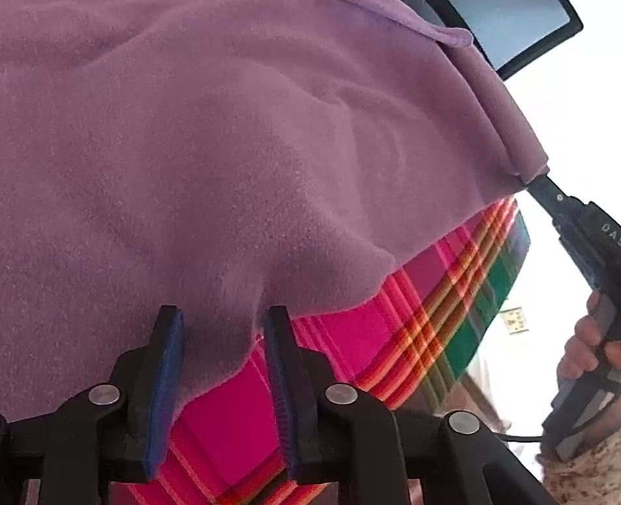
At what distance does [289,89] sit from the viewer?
17.6 cm

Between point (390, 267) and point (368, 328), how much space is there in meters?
0.03

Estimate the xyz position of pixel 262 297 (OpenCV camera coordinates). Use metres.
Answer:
(-0.016, 0.015, 0.136)

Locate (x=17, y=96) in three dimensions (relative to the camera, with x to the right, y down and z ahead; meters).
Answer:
(-0.099, -0.053, 0.103)

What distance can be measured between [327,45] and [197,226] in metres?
0.14

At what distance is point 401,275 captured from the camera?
20.8cm

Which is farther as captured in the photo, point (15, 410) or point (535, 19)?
point (535, 19)

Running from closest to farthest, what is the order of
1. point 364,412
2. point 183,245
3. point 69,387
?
1. point 364,412
2. point 69,387
3. point 183,245

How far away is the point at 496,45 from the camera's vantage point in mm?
823

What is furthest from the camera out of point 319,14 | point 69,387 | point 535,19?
point 535,19

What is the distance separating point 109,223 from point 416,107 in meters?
0.20

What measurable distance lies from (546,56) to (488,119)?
0.84m

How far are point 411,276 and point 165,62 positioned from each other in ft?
0.53

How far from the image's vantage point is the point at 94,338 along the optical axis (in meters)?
0.11

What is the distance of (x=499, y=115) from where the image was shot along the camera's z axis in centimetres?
24.2

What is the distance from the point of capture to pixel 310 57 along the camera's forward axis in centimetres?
19.5

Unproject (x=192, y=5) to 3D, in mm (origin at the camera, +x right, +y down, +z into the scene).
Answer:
(-51, -115, 156)

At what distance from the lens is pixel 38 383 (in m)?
0.09

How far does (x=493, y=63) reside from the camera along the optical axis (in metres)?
0.84

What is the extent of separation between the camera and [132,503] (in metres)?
0.10

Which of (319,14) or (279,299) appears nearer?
(279,299)

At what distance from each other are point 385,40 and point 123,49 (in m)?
0.16

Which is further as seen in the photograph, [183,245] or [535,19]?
[535,19]
